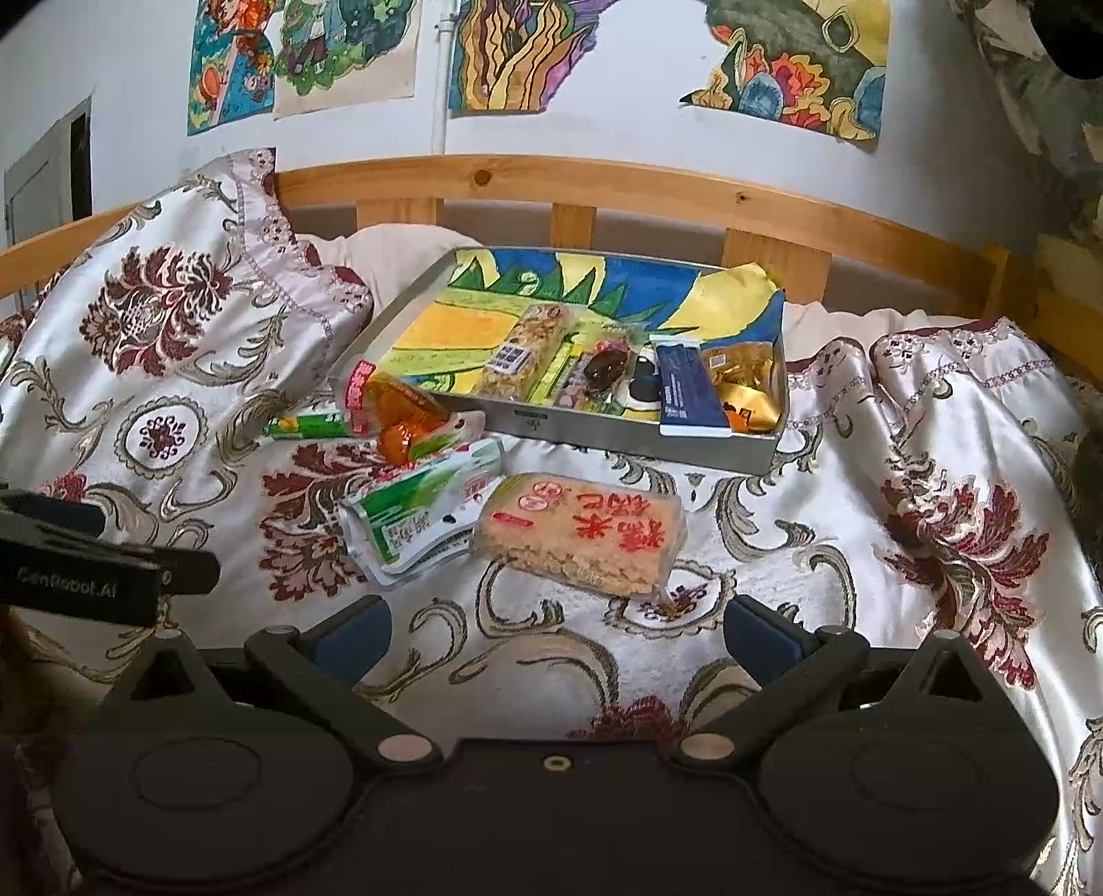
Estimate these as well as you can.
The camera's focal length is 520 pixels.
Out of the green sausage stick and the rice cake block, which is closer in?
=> the rice cake block
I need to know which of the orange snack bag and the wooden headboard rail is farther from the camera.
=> the wooden headboard rail
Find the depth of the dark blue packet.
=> 344 mm
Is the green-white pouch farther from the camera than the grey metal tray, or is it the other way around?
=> the grey metal tray
